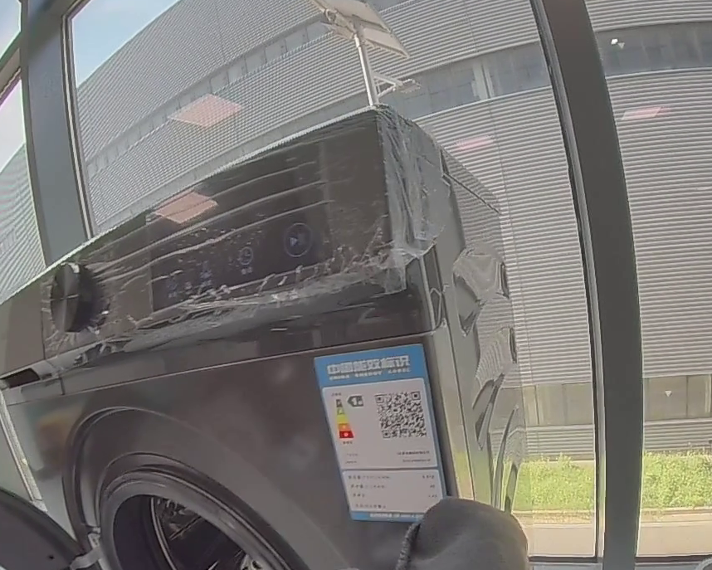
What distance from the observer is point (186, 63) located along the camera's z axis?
3.872 ft

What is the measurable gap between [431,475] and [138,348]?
23.8 cm

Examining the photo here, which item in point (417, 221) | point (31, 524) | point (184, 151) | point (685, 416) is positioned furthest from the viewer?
point (184, 151)

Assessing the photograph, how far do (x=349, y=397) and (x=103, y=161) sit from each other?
1493 mm

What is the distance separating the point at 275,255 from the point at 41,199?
146.3 cm

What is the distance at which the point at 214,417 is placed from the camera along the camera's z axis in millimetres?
293

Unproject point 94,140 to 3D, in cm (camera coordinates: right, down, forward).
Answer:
(-88.9, -53.8, 140.1)

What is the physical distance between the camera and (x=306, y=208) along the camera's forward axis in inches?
9.42

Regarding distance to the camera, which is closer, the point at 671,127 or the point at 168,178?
the point at 671,127

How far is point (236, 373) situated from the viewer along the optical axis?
0.906ft

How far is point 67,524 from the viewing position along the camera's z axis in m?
0.452

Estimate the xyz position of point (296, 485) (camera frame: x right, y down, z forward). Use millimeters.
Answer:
(-42, 133, 269)

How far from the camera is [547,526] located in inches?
28.20

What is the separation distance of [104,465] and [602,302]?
0.721 metres

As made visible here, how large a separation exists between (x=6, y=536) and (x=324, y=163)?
54.3 centimetres

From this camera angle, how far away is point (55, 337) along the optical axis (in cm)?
36.9

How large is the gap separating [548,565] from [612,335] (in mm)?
518

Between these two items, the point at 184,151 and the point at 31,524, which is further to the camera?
the point at 184,151

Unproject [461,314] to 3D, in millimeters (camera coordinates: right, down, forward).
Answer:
(64, 17, 260)

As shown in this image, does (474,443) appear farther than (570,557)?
No

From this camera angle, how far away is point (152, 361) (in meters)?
0.312

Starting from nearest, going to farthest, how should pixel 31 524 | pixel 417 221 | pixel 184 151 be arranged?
pixel 417 221 → pixel 31 524 → pixel 184 151

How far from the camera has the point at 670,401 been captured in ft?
2.067
